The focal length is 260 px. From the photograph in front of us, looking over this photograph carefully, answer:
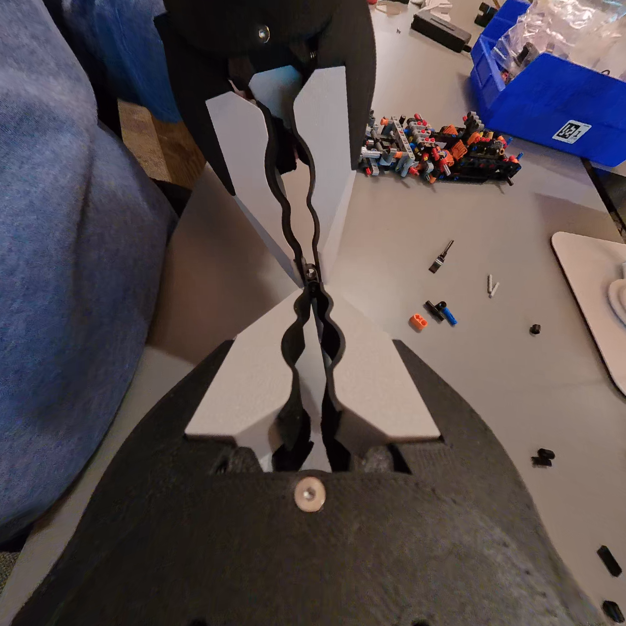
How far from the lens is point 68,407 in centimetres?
14.0

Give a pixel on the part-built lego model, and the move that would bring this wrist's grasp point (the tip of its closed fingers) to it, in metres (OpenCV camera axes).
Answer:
[440, 152], offset (0.164, -0.192, 0.186)

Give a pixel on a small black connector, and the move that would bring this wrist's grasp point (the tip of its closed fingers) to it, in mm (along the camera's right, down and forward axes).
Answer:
(310, 272), offset (-2, -9, 2)

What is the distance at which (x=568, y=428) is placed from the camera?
0.777ft

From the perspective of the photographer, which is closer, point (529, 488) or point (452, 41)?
point (529, 488)

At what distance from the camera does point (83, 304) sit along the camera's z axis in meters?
0.147

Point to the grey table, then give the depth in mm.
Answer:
(440, 237), 312 mm

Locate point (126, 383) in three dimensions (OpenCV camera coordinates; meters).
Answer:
(-0.123, 0.046, 0.173)

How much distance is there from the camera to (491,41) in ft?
1.589

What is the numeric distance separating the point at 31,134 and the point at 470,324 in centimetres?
33.7

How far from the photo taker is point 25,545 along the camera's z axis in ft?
0.465

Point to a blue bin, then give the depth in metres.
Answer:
(548, 101), 0.400 metres

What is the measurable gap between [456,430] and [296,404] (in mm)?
41

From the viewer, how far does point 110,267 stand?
16.6cm

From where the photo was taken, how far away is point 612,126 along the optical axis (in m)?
0.418

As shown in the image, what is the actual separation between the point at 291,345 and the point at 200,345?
0.440 ft

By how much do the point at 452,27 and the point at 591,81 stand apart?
378 millimetres

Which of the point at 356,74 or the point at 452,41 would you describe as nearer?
the point at 356,74

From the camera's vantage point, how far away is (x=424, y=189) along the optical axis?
34.5cm

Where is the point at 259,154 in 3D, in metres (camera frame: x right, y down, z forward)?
(-0.026, -0.076, 0.127)
